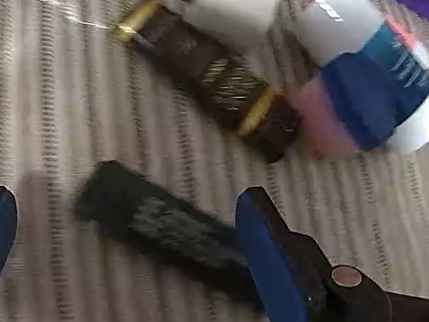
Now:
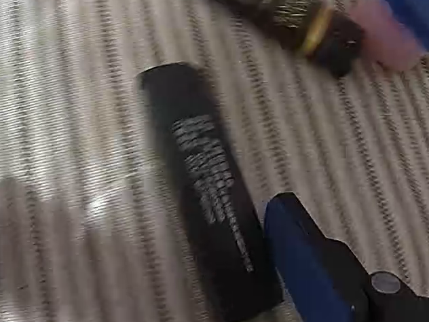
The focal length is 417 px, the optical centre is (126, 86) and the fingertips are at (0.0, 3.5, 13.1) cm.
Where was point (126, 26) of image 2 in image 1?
[67, 85]
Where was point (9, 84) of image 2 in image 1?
out of view
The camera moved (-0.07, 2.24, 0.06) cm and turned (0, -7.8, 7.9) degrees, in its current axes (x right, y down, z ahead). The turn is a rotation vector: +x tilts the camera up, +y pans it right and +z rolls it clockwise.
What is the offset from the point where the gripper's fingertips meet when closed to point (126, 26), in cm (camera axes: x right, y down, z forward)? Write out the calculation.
Match in image 1: (67, 85)
Lens distortion: small
Corrected for the turn = (67, 85) rotated by (0, 7.8, -7.9) degrees = (124, 89)
Parallax in y = 89 - 26 = 63 px
Pixels from centre = 89 - 86 = 3 px
Depth = (focal length * move down - pixels from centre * move ahead) / parallax = (417 * 2.24 - 3 * 0.06) / 63 = (934.08 - 0.18) / 63 = 933.9 / 63 = 14.8 cm
Right of the camera = (x - centre x) * depth / focal length = (126 - 126) * 14.8 / 417 = 0.0 cm
Down from the camera = (y - centre y) * depth / focal length = (26 - 86) * 14.8 / 417 = -2.1 cm
Offset = (right, down, depth) - fingertips = (0.0, -2.1, 14.8) - (0.0, 3.5, 13.1) = (0.0, -5.6, 1.7) cm
Between the fingers? no
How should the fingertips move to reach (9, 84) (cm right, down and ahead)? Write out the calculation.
Match in image 1: out of view, so can't triangulate
Depth by eye: about 13.9 cm
Right of the camera = (x - centre x) * depth / focal length = (9 - 126) * 13.9 / 417 = -3.9 cm
Down from the camera = (y - centre y) * depth / focal length = (84 - 86) * 13.9 / 417 = -0.1 cm
Offset = (right, down, depth) - fingertips = (-3.9, -0.1, 13.9) - (0.0, 3.5, 13.1) = (-3.9, -3.6, 0.8) cm
Between the fingers? no
